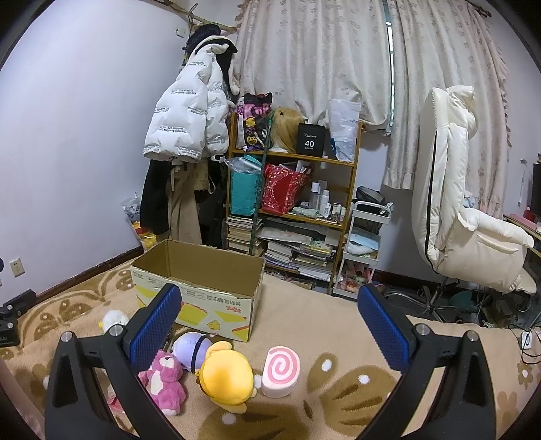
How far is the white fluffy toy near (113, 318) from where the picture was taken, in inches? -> 11.0 in
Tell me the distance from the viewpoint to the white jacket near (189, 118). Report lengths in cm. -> 83.4 cm
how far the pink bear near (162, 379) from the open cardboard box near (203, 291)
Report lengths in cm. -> 16.2 cm
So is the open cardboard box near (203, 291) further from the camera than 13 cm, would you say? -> yes
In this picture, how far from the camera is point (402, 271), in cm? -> 122.0 cm
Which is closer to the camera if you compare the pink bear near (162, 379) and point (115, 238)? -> the pink bear near (162, 379)
